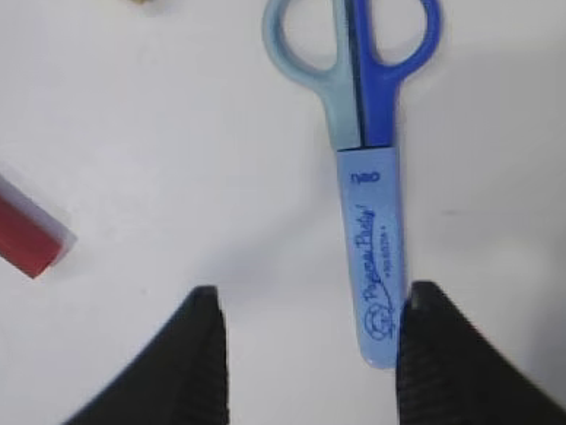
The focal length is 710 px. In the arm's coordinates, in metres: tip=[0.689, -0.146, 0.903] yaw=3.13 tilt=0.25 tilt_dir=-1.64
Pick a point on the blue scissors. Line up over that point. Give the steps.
Blue scissors: at (361, 158)
Where the gripper would land: (298, 178)
Error right in the picture ≈ 0.019 m
Error up in the picture ≈ 0.006 m
Picture right, in the arm's axes = (cos(yaw), sin(yaw)) = (cos(3.13), sin(3.13)) = (-1.000, 0.012)
Picture up, in the arm's axes = (-sin(yaw), cos(yaw)) = (-0.012, -1.000)
Move = error right × picture right + error up × picture up = 0.019 × (-1.000, 0.012) + 0.006 × (-0.012, -1.000) = (-0.019, -0.006) m
Goal = tip + move = (0.689, -0.146) + (-0.019, -0.006) = (0.670, -0.152) m
Distance to move = √((-0.019)² + (-0.006)²) = 0.01992 m
Lined up already (within 0.02 m)? 0.01992 < 0.02, so yes
